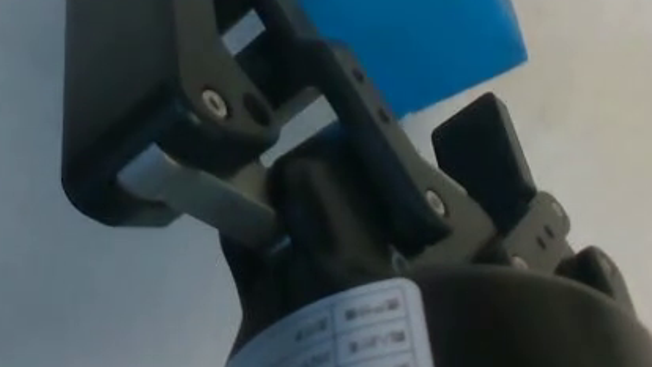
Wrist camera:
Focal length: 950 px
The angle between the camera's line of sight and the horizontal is 48 degrees.
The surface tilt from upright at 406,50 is 87 degrees.
